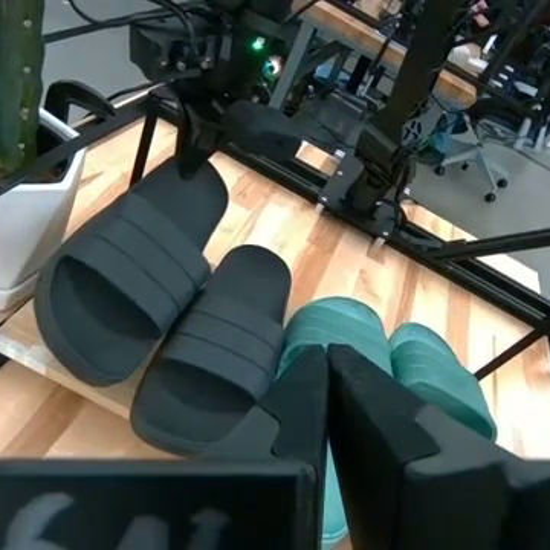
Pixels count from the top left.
Query: Which side of centre, right or left, is the only one the black slide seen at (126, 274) is absent from?
Result: Right.
Query: Which image half, right or left, should the arm drop a lid in so it is on the other side from the black slide?
Result: Right.
